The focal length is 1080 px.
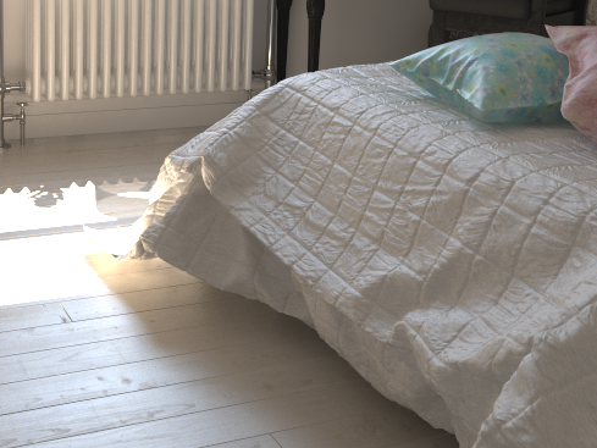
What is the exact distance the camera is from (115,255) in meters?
2.47

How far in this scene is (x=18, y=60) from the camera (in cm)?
361

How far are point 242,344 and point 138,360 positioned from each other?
0.21 m

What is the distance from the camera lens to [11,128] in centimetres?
366

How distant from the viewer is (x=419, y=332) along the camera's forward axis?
5.43ft

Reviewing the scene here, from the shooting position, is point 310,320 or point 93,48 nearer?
point 310,320

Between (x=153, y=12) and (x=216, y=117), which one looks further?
(x=216, y=117)

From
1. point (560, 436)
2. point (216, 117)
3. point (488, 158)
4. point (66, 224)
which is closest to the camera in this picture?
point (560, 436)

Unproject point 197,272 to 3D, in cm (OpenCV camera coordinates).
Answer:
(-21, 10, 226)

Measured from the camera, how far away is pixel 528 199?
1.58 meters

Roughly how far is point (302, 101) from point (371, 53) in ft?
6.72

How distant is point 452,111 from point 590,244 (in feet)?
1.94

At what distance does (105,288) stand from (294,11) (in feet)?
6.13

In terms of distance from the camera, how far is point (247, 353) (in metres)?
2.17

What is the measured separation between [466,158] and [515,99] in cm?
21

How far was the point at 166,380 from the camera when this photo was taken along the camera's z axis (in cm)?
205

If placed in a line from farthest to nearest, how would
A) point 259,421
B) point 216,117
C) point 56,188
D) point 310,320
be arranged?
1. point 216,117
2. point 56,188
3. point 310,320
4. point 259,421

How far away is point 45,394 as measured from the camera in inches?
77.9

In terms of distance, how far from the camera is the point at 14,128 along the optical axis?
3667mm

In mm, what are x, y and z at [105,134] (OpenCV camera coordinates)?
(-681, -313, 3796)

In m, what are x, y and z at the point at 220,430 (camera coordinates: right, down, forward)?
(-0.13, 0.34, 1.89)

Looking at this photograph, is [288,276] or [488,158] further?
[288,276]

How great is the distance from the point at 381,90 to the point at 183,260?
0.54 metres
